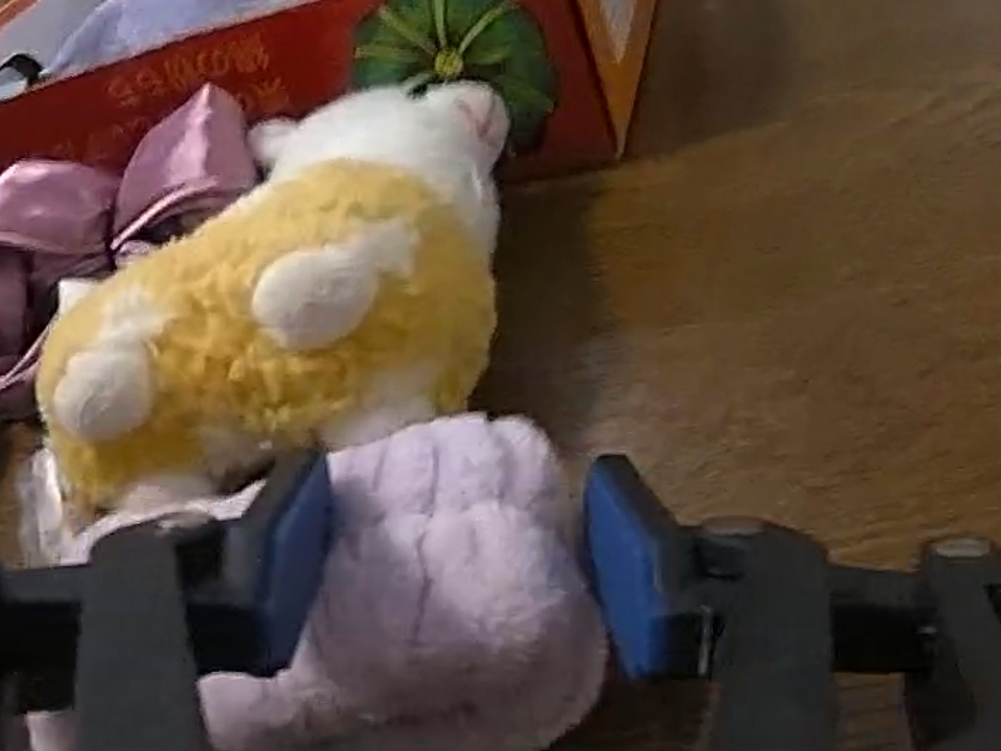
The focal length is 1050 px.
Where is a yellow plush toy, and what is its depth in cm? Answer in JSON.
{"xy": [326, 312], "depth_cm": 18.5}
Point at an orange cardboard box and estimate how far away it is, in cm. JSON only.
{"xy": [545, 20], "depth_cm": 26.5}
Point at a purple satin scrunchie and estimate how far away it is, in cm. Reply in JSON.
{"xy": [44, 223], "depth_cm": 27.9}
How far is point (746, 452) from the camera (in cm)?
18.3
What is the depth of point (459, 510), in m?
0.14
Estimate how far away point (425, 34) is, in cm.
27.1
